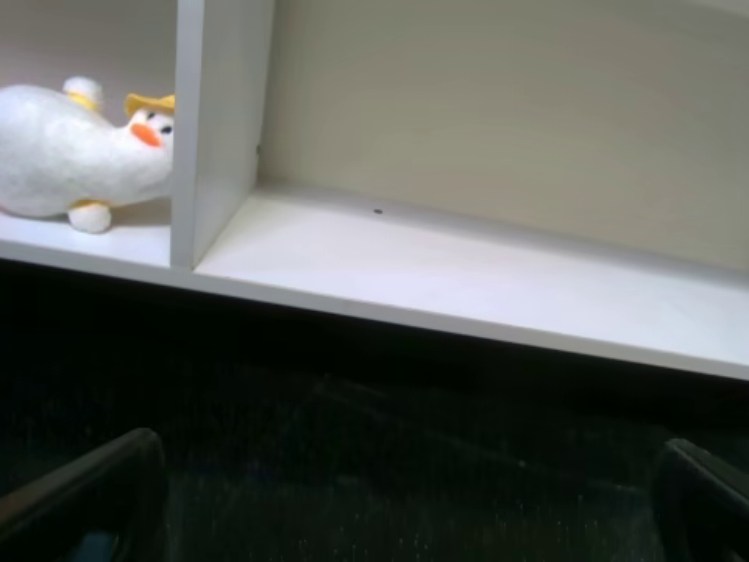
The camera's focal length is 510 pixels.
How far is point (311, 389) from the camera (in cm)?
36.5
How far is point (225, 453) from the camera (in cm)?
29.9
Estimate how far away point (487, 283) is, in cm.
37.1
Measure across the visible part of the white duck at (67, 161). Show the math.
Physical size ≈ 8.4 cm
Opposite edges: (61, 212), (78, 78)
Apparent size = √((78 - 61)² + (212 - 78)²) = 135 px
